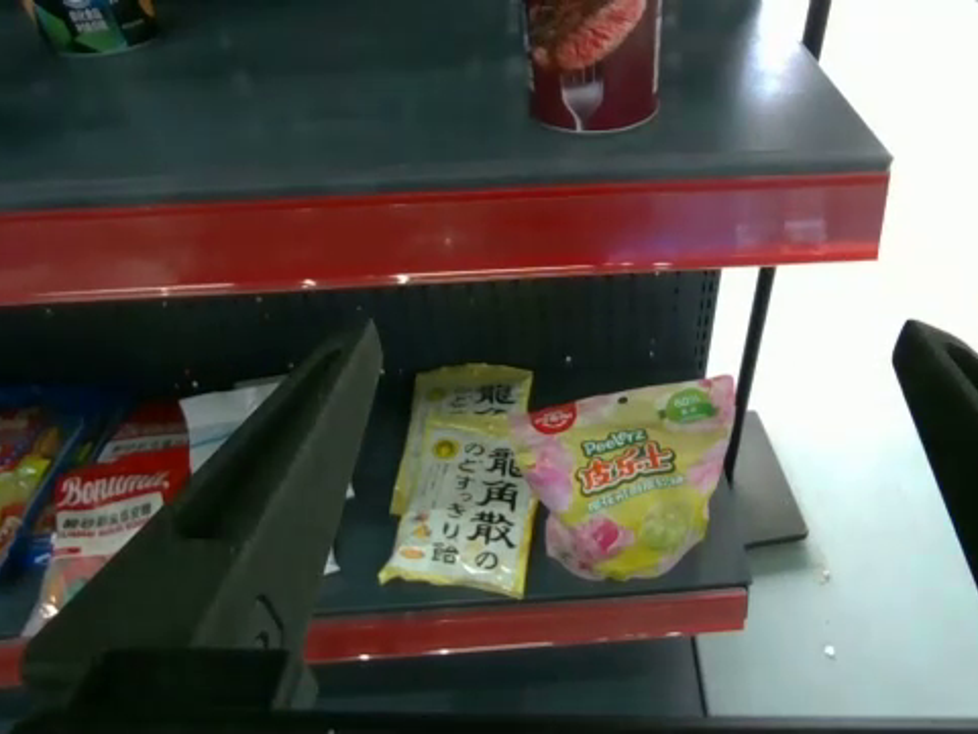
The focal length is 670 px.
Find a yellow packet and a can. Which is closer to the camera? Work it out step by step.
Yellow packet: pixel (469, 512), depth ≈ 64.5 cm
Can: pixel (591, 37), depth ≈ 29.5 cm
Depths: 29.5 < 64.5
Closer to the camera: can
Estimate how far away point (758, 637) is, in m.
1.155
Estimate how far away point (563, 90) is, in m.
0.313
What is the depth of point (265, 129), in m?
0.339
